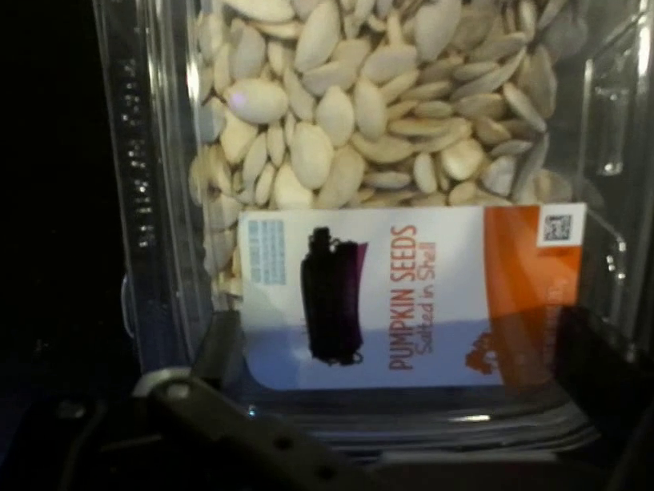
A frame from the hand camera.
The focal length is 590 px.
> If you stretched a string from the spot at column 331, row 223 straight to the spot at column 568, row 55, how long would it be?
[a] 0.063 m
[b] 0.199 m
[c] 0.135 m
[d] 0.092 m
[d]
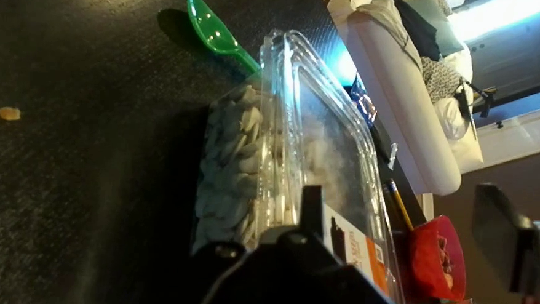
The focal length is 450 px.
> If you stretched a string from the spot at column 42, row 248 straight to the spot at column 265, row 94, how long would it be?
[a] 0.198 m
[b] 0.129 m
[b]
